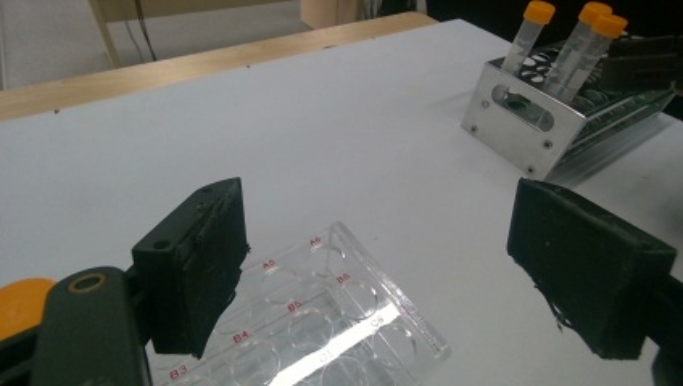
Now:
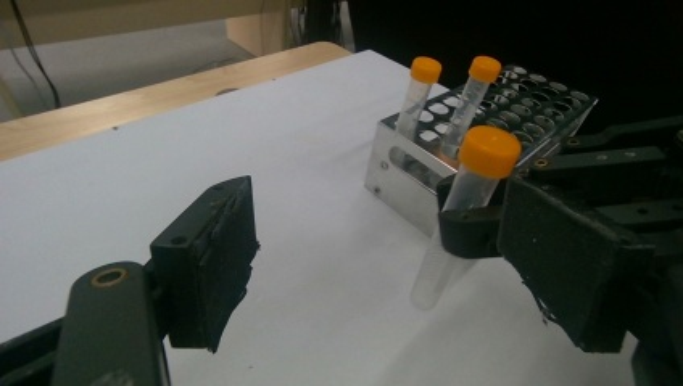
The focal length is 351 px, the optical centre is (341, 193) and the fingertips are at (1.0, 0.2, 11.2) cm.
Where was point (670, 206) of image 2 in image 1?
out of view
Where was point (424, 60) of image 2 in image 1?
[539, 3]
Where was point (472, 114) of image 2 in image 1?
[576, 61]
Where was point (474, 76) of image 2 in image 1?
[583, 19]
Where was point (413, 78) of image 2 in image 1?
[528, 18]
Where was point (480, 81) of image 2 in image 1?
[588, 24]
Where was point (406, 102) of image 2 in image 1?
[513, 46]
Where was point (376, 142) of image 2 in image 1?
[480, 82]
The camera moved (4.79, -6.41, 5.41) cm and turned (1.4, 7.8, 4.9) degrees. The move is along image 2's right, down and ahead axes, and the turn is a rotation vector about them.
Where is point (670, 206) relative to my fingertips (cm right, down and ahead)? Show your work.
Same point in image 1: out of view, so can't triangulate
Depth ≈ 12.5 cm
Right of the camera ≈ 11.9 cm
Down from the camera ≈ 0.5 cm
From the fingertips = (right, down, depth) - fingertips = (11.9, 0.5, 12.5) - (1.0, 0.2, 11.2) = (10.9, 0.3, 1.3) cm
Would closing now pinch that exact spot? no
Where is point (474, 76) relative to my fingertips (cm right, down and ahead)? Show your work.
Same point in image 1: (583, 19)
Lens distortion: small
Corrected for the turn = (583, 19) rotated by (-1.4, -7.8, -4.9) degrees = (502, 26)
Parallax in y = 26 - 76 = -50 px
Pixels from centre = 26 - 193 = -167 px
Depth = (focal length · move down - pixels from centre · move ahead) / parallax = (351 · (-6.41) - (-167) · 5.41) / (-50) = (-2249.91 - (-903.47)) / (-50) = -1346.44 / (-50) = 26.9 cm
Right of the camera = (x - centre x) · depth / focal length = (474 - 341) · 26.9 / 351 = 10.2 cm
Down from the camera = (y - centre y) · depth / focal length = (76 - 193) · 26.9 / 351 = -9.0 cm
From the fingertips = (right, down, depth) - fingertips = (10.2, -9.0, 26.9) - (1.0, 0.2, 11.2) = (9.2, -9.2, 15.7) cm
Would closing now pinch that exact spot? no
